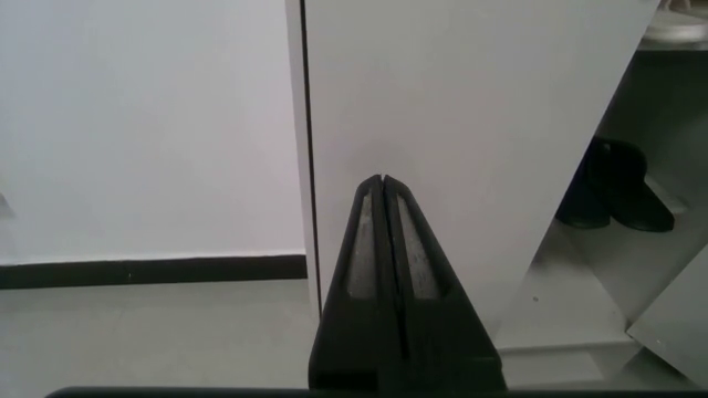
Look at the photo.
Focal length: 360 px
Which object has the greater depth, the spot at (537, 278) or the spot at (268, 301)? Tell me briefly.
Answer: It would be the spot at (268, 301).
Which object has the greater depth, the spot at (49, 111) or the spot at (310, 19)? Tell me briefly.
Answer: It would be the spot at (49, 111).
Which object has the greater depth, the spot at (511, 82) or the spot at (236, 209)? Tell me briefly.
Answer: It would be the spot at (236, 209).
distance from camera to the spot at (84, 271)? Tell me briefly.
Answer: It's roughly 689 millimeters from the lens.
